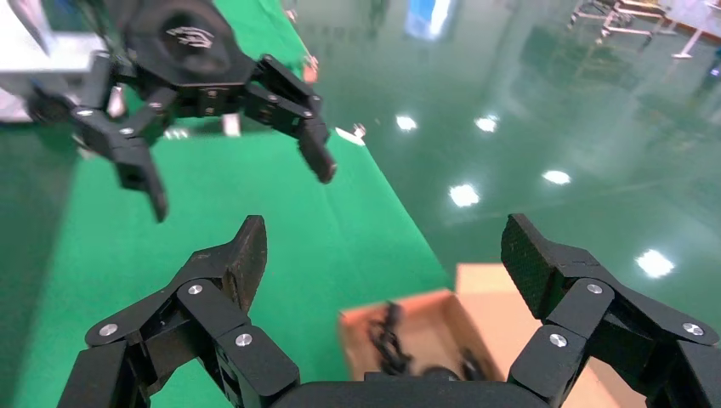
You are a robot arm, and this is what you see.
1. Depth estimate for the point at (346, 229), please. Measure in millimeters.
646
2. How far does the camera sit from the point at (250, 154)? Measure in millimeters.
748
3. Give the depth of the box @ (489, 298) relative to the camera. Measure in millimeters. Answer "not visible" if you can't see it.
565
